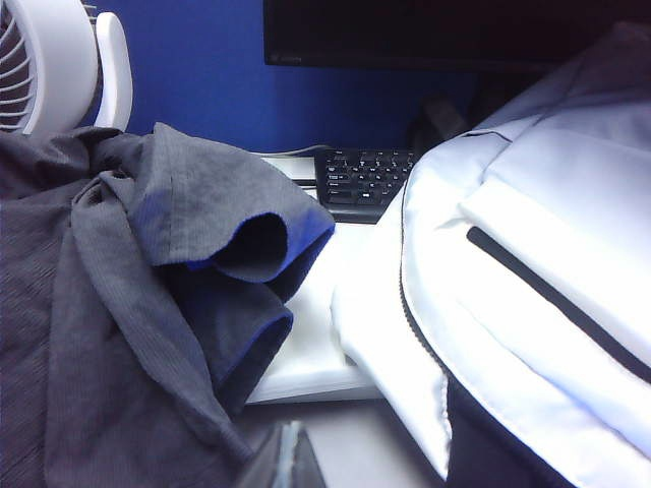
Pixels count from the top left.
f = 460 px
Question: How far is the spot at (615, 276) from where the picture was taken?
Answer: 0.242 metres

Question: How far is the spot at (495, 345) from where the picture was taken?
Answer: 0.220 metres

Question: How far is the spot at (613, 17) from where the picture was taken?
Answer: 0.482 metres

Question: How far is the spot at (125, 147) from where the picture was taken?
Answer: 0.263 metres

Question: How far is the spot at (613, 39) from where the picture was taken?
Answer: 0.424 metres

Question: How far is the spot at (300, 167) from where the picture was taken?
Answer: 0.573 metres

